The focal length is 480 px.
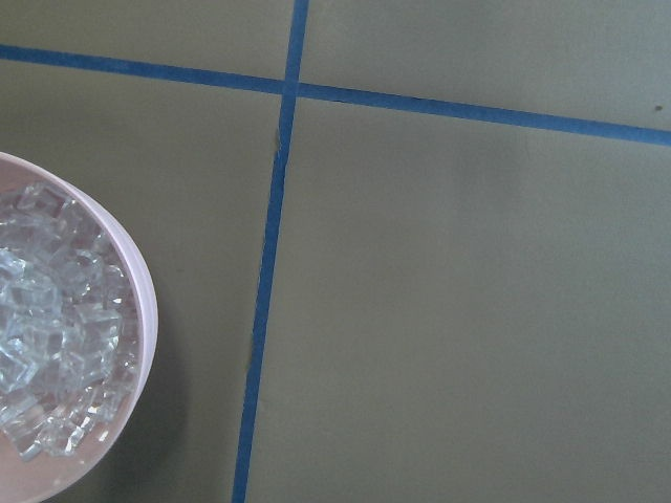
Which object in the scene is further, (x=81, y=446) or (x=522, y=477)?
(x=522, y=477)

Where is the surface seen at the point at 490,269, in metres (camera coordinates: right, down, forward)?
(0.111, 0.014, 0.351)

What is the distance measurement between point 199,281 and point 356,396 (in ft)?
0.47

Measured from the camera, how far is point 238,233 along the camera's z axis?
1.149 ft

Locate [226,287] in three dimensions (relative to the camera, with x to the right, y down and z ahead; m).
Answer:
(-0.080, 0.028, 0.353)

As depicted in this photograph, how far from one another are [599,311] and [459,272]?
106mm

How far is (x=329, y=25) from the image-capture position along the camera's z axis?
0.34m

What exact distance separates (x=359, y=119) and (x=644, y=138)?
204 millimetres

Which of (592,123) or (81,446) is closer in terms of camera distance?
(81,446)

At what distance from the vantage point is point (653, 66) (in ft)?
1.12

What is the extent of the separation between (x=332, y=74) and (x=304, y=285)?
15.2cm

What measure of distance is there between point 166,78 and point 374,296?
21.6 centimetres

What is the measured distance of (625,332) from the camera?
35.4 cm

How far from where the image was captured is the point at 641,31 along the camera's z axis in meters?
0.34

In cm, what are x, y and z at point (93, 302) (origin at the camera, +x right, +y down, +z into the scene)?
(-14.9, 3.2, 29.7)

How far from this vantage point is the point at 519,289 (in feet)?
1.16

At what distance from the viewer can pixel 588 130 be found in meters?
0.34

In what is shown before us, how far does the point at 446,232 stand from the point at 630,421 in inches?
7.76

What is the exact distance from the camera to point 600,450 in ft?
1.18

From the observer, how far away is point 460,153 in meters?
0.35

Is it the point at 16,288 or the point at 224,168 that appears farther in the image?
the point at 224,168
